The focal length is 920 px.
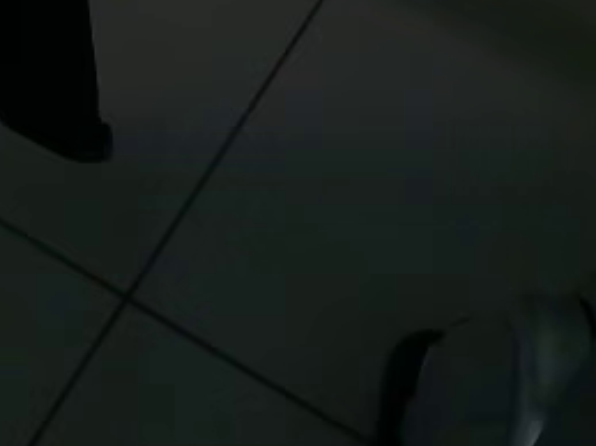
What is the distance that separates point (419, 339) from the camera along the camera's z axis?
57.7cm

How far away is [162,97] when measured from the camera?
2.090ft

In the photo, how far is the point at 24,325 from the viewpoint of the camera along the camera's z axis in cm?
59.8

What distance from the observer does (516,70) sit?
2.065 feet

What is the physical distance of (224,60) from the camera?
0.644 meters

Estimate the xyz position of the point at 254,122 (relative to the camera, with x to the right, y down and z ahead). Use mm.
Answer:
(-30, -68, 629)

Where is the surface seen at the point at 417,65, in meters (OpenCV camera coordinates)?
(0.082, -0.108, 0.634)

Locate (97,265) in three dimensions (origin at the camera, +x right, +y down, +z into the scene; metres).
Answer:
(-0.133, 0.029, 0.607)

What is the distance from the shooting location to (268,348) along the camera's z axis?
0.586 meters

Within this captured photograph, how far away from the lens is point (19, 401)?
585 mm

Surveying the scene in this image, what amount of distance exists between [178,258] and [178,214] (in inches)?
1.19

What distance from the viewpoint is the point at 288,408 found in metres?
0.576

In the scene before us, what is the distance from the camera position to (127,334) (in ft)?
1.943

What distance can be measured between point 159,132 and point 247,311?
14.0 centimetres
